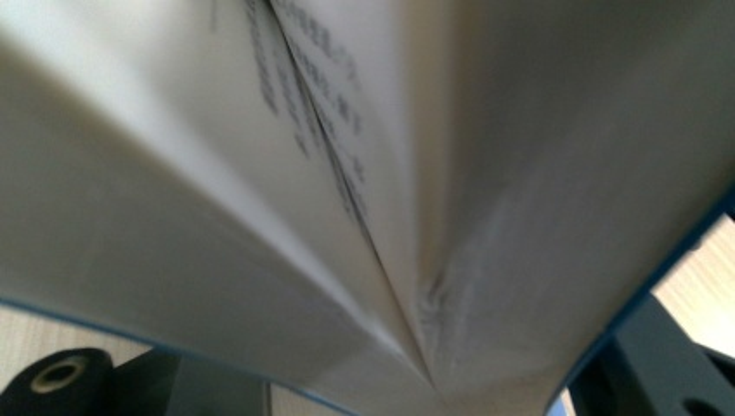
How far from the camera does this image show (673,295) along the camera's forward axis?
11.08 inches

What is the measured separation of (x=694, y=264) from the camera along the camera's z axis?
1.012ft

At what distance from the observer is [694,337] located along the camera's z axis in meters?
0.262

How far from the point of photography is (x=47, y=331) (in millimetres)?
174
